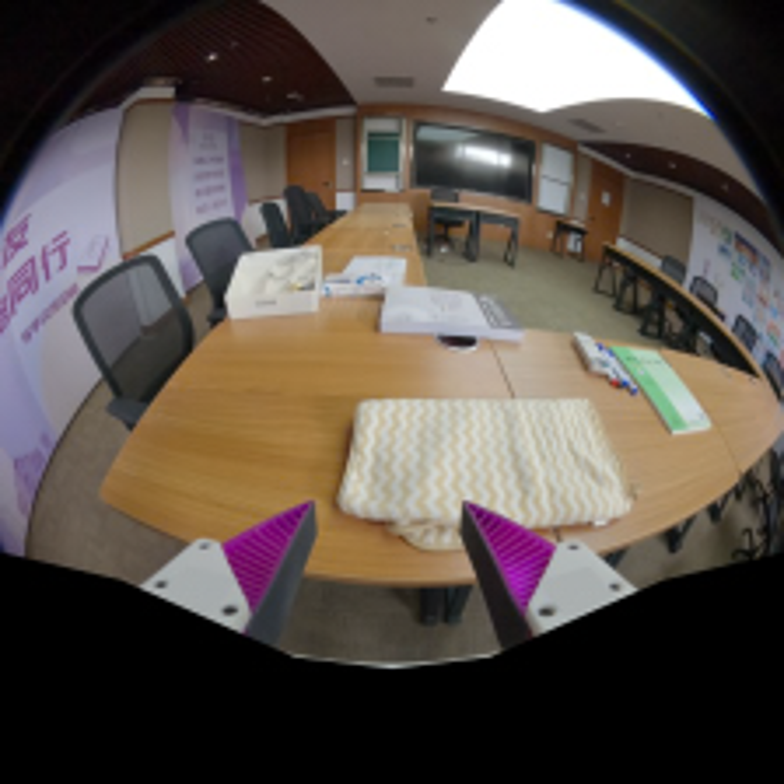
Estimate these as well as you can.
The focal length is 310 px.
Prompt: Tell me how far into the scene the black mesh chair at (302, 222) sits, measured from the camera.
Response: About 227.1cm

